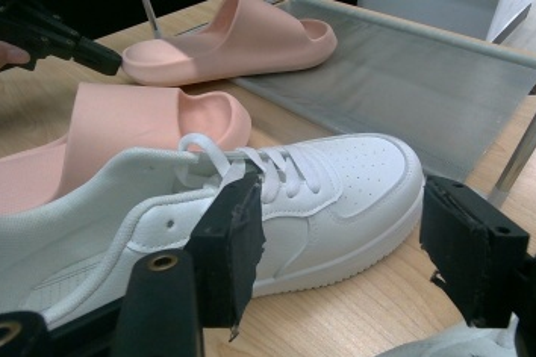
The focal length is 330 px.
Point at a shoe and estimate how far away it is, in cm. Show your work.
Pixel: (255, 41)
Endpoints: (122, 53), (328, 26)
Apparent size = sqrt((328 - 122)^2 + (53 - 26)^2) = 208 px
Real size: about 24.3 cm
Distance = focal length * real size / apparent size = 330 * 24.3 / 208 = 38.6 cm
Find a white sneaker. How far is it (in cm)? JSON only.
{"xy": [342, 188], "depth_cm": 19.6}
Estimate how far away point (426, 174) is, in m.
0.29
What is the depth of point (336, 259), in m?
0.20
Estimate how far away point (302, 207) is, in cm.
18.1
